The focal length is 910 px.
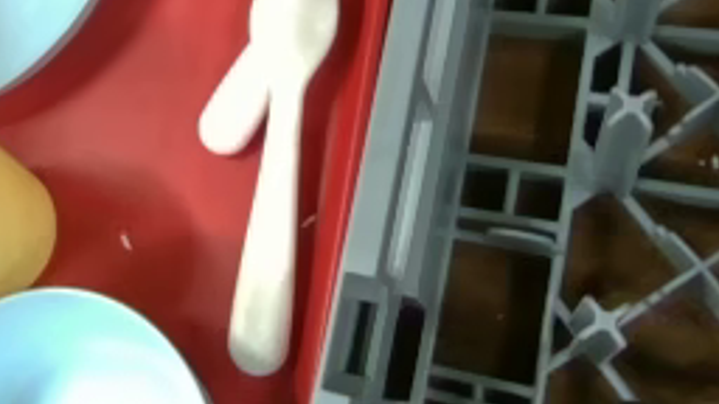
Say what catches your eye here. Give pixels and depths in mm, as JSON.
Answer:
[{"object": "white spoon", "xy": [276, 203], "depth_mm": 333}]

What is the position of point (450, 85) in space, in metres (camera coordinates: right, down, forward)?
(0.027, -0.036, 0.287)

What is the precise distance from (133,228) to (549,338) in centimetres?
15.5

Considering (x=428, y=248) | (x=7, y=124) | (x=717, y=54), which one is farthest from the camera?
(x=7, y=124)

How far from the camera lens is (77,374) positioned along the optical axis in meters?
0.340

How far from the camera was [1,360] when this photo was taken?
0.326 meters

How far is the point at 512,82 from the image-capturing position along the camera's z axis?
0.338 metres

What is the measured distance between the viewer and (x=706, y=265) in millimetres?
310

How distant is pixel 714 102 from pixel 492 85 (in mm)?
72

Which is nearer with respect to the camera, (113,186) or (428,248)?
(428,248)

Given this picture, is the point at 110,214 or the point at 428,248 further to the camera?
the point at 110,214

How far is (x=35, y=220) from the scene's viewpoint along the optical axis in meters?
0.335

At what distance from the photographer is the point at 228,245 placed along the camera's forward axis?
1.126 ft

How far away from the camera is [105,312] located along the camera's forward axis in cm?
30.8

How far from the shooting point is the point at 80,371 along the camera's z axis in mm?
339

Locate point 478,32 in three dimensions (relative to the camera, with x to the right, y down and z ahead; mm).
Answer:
(39, -58, 319)

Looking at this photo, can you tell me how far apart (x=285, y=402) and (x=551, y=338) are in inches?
3.64

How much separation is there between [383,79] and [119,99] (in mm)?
160
